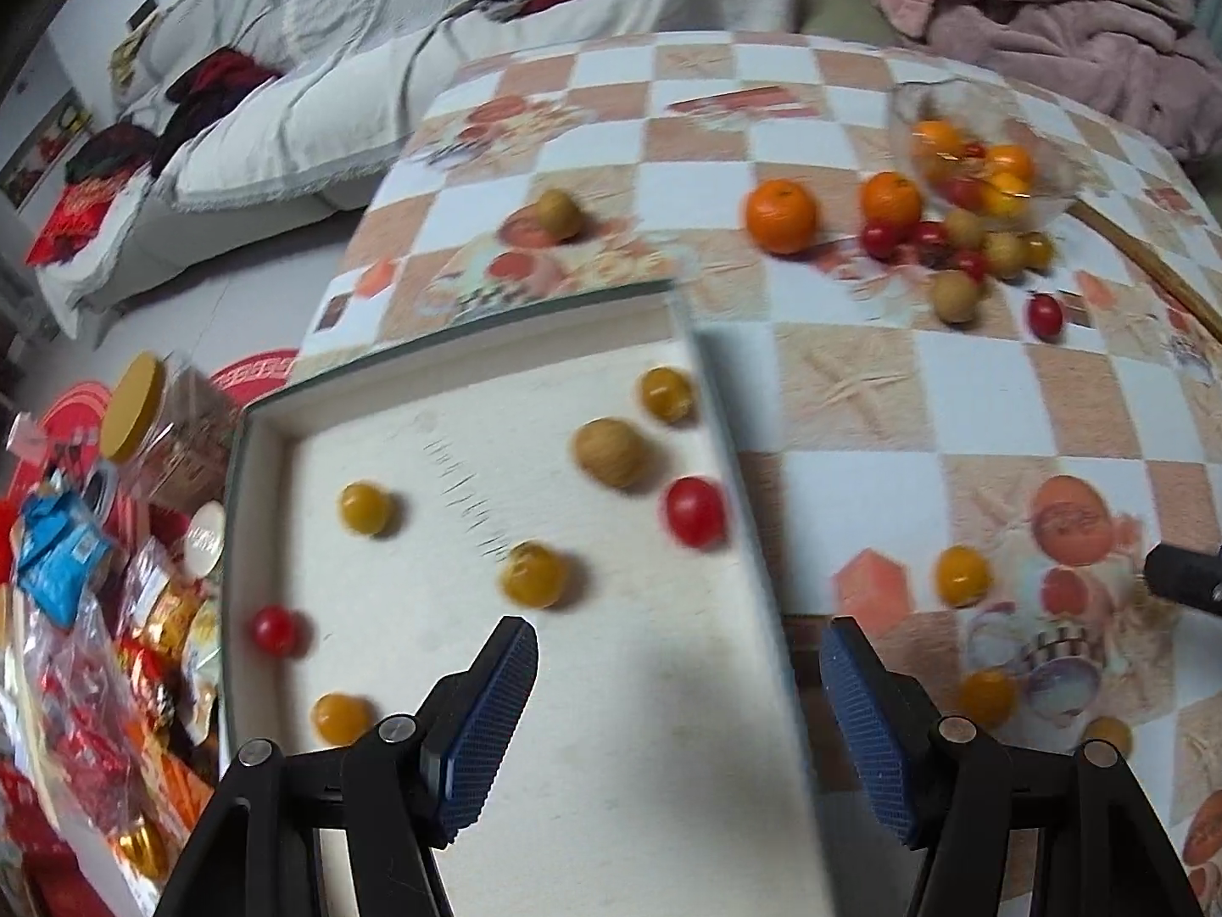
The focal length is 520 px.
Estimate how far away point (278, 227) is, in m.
0.90
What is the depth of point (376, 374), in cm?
19.5
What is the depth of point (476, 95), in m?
0.33
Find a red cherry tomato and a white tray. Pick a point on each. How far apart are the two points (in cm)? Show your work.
Red cherry tomato: pixel (694, 504), depth ≈ 17.2 cm
White tray: pixel (641, 860), depth ≈ 14.5 cm
Offset in the image plane ≈ 12.2 cm
Depth offset = 17.2 - 14.5 = 2.7 cm
Distance = sqrt(offset in the image plane^2 + depth offset^2) = sqrt(12.2^2 + 2.7^2) = 12.5 cm
